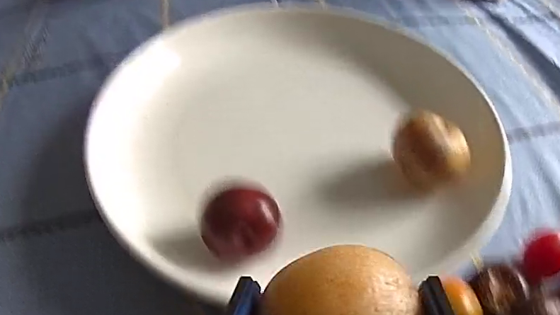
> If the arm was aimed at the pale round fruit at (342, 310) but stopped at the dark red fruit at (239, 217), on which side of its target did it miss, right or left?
Left
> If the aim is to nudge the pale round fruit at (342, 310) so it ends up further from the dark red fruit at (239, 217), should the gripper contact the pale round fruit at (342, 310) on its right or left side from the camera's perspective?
Left
